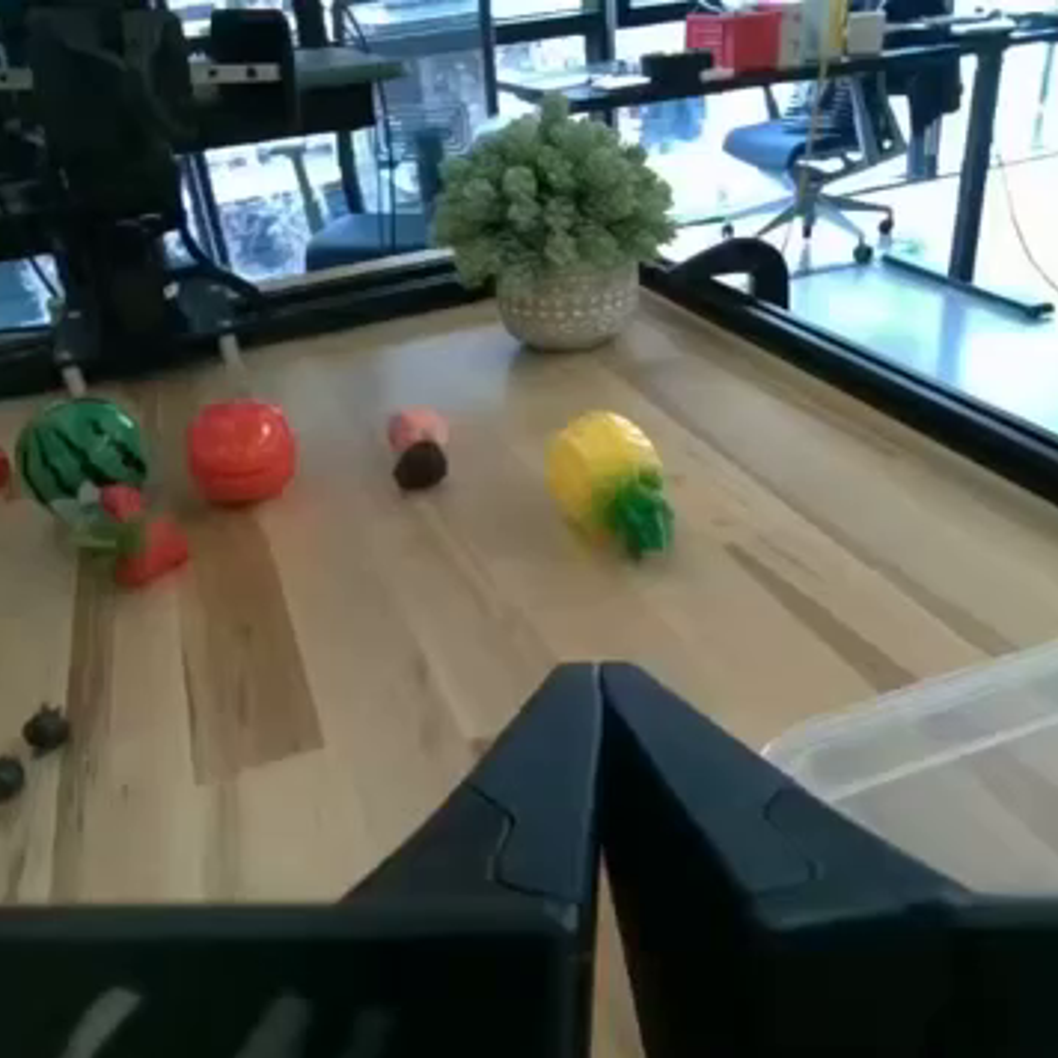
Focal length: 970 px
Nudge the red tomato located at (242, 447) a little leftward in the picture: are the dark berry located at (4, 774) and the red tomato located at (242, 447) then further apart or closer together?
closer together

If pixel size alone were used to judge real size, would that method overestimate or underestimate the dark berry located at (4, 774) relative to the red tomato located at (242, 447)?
overestimate

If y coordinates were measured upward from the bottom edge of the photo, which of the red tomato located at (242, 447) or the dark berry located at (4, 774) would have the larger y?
the red tomato

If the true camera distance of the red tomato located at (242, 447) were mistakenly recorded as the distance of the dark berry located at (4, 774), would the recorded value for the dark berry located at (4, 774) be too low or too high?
too high

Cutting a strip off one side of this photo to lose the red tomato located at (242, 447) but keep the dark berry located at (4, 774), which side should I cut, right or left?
right

